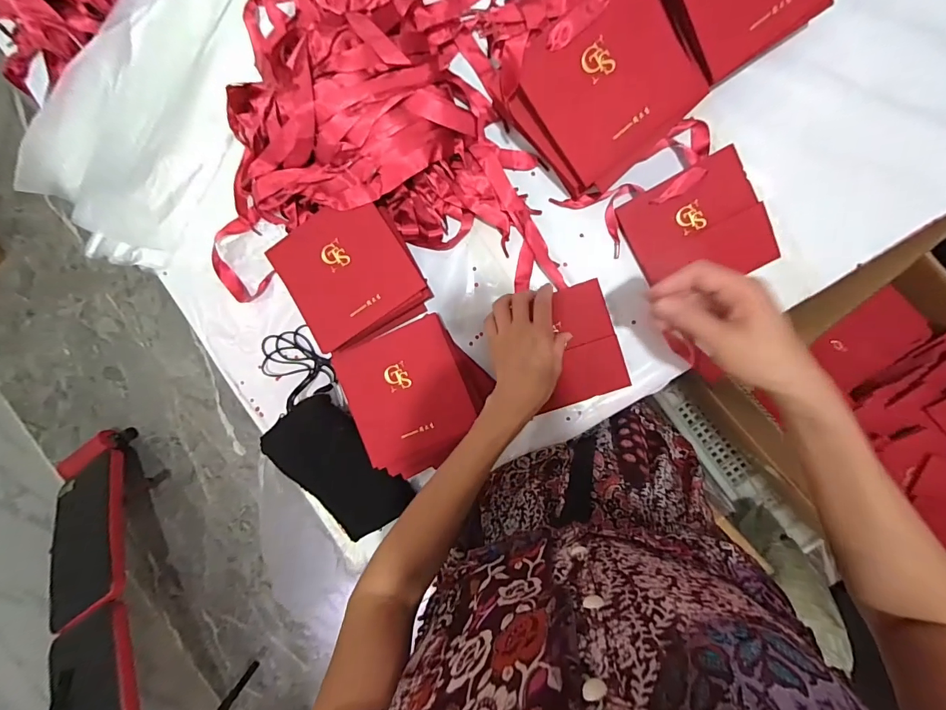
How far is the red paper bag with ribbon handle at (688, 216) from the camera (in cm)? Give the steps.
Endpoints: (639, 266), (763, 203)
Physical size ≈ 15.9 cm
Apparent size = √((763 - 639)² + (266 - 203)²) = 139 px
Focal length ≈ 420 px
Depth = focal length · physical size / apparent size = 420 · 15.9 / 139 = 48.0 cm
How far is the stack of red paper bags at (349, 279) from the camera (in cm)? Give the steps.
Endpoints: (317, 212), (386, 331)
Physical size ≈ 16.6 cm
Apparent size = √((386 - 317)² + (331 - 212)²) = 138 px
Depth = focal length · physical size / apparent size = 420 · 16.6 / 138 = 50.5 cm
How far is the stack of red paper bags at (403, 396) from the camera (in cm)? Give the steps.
Endpoints: (359, 433), (491, 377)
Physical size ≈ 17.4 cm
Apparent size = √((491 - 359)² + (433 - 377)²) = 143 px
Depth = focal length · physical size / apparent size = 420 · 17.4 / 143 = 51.1 cm
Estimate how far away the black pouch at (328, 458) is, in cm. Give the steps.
Endpoints: (285, 413), (393, 521)
Physical size ≈ 20.3 cm
Apparent size = √((393 - 285)² + (521 - 413)²) = 153 px
Depth = focal length · physical size / apparent size = 420 · 20.3 / 153 = 55.7 cm
